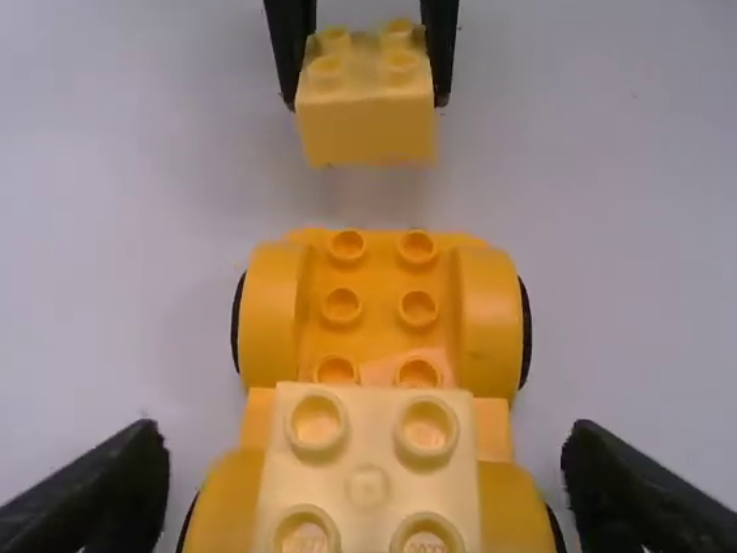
vertical gripper jog to the yellow lego build at pixel x=365, y=89 in wrist frame: Up by 6 cm
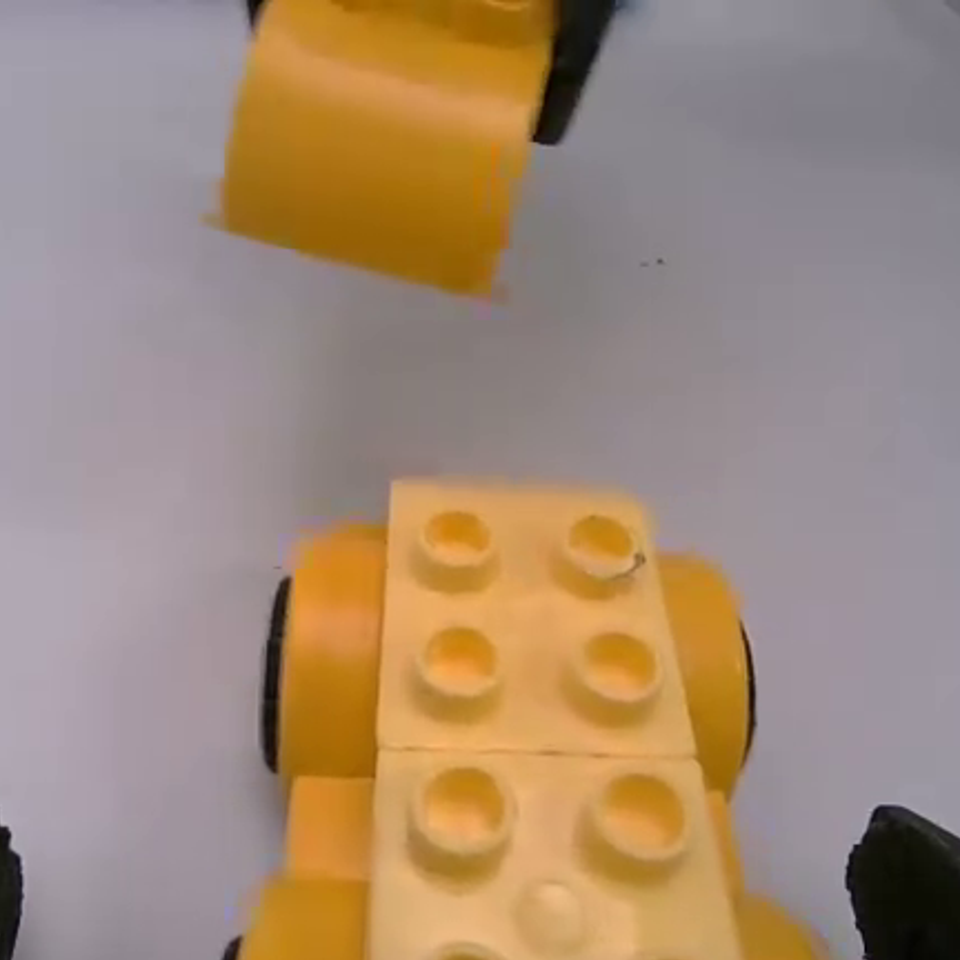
vertical gripper jog to the glossy yellow block at pixel x=385, y=116 in wrist frame: Up by 7 cm
